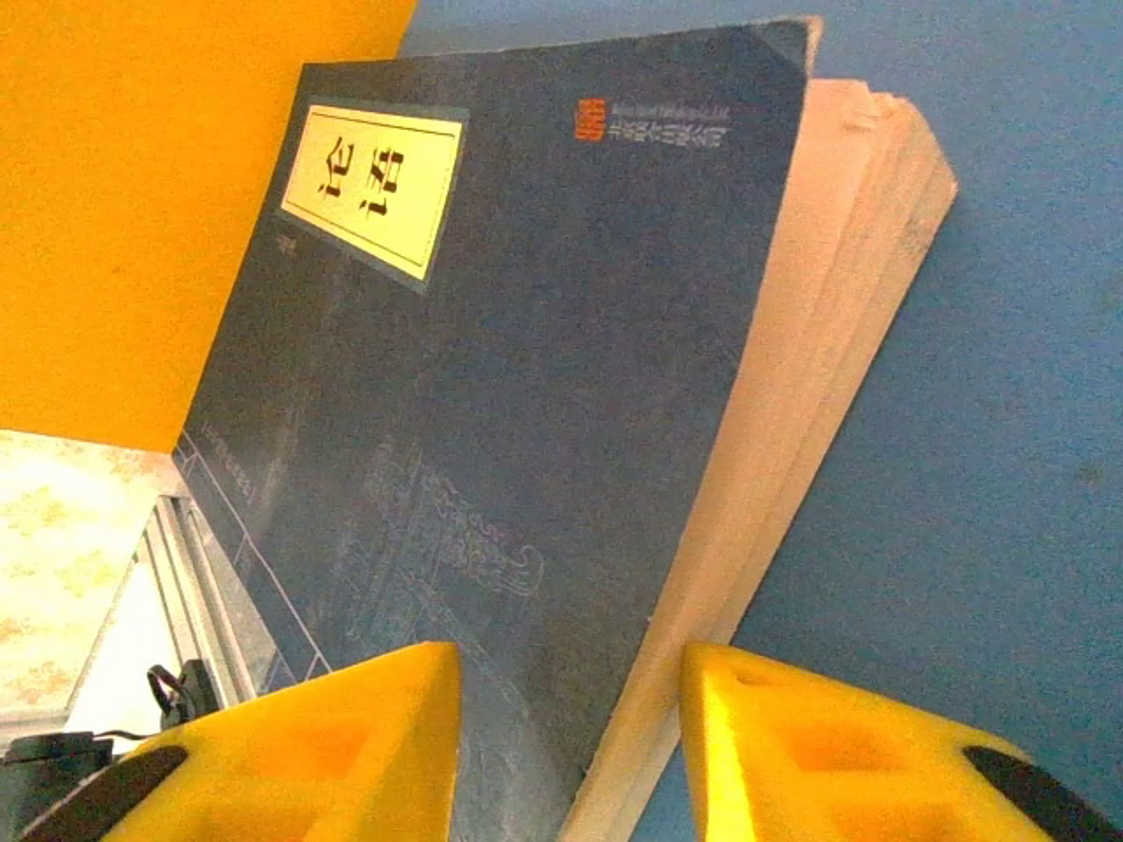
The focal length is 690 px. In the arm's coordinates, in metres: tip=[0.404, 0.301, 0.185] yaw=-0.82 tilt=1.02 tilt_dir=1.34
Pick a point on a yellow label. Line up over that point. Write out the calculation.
Yellow label: at (372, 174)
Spot straight below the gripper: (571, 673)
Error right in the image ≈ -0.051 m
Error up in the image ≈ 0.104 m
Image right, in the arm's axes = (cos(yaw), sin(yaw)) = (cos(-0.82), sin(-0.82)) = (0.682, -0.731)
Image up, in the arm's axes = (-sin(yaw), cos(yaw)) = (0.731, 0.682)
Move = error right × image right + error up × image up = -0.051 × (0.682, -0.731) + 0.104 × (0.731, 0.682) = (0.041, 0.108) m
Target = tip + move = (0.404, 0.301) + (0.041, 0.108) = (0.445, 0.409) m
Length of the move = √(0.041² + 0.108²) = 0.116 m
Lined up before moving (within 0.02 m)? 0.116 ≥ 0.02, so no
